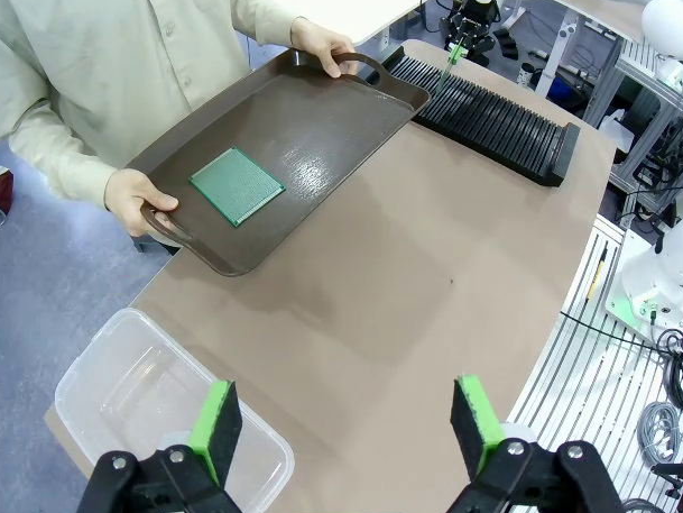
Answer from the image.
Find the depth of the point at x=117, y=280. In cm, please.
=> about 159.9 cm
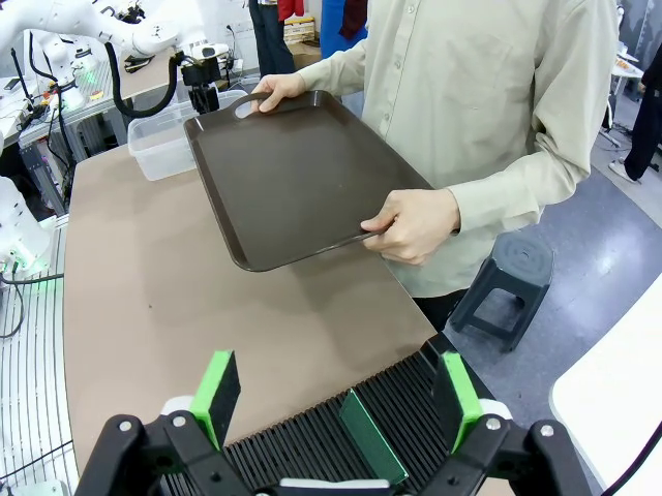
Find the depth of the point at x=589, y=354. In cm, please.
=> about 52.3 cm
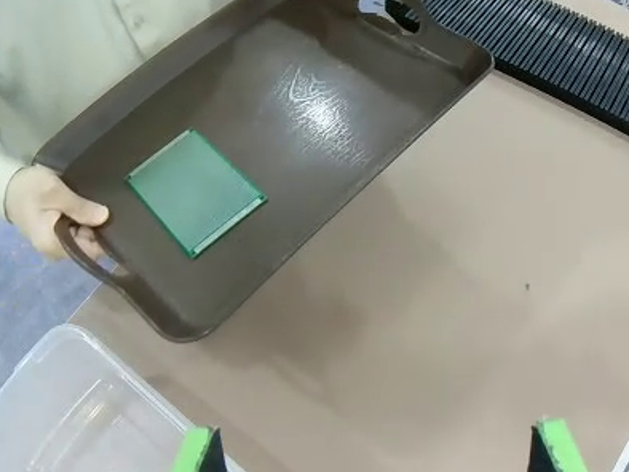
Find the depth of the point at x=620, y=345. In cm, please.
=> about 56.7 cm
